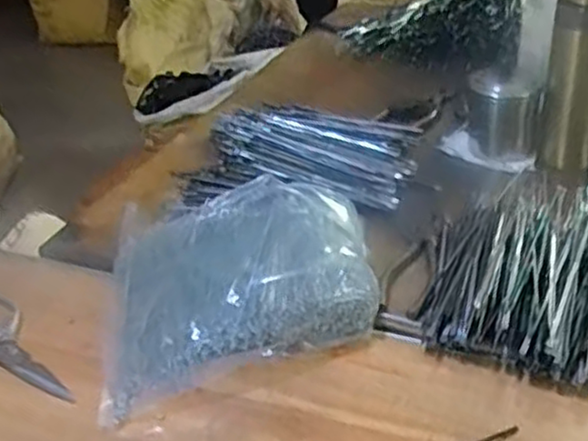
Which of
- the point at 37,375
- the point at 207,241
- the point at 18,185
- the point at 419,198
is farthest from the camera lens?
the point at 18,185

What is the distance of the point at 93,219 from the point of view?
2.627 ft

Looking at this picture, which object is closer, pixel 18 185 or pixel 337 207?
pixel 337 207

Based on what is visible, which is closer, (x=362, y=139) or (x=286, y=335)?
(x=286, y=335)

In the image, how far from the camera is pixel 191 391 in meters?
0.56

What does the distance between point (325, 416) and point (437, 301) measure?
139 mm

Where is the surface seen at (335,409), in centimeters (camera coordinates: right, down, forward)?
(3.2, 14.2, 53.4)

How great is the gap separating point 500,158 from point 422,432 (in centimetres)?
41.4

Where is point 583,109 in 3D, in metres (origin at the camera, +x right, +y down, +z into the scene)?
(0.319, -0.122, 0.763)

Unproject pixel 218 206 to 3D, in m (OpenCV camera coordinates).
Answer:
(-0.072, -0.013, 0.696)

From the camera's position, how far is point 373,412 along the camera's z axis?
20.85 inches

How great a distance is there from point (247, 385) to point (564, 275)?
27.4 centimetres

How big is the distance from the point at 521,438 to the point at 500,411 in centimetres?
2.9

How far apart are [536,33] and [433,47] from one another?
0.822ft

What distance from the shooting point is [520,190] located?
0.69 meters

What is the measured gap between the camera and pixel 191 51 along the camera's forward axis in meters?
1.92

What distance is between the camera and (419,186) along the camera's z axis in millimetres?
765

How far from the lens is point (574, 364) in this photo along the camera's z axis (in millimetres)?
522

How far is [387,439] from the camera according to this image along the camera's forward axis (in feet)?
1.66

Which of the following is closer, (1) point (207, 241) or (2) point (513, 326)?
(2) point (513, 326)

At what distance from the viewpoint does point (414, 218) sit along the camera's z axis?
70.9cm

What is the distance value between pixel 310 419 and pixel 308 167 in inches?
12.27

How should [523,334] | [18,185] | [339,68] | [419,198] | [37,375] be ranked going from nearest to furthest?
[523,334]
[37,375]
[419,198]
[339,68]
[18,185]
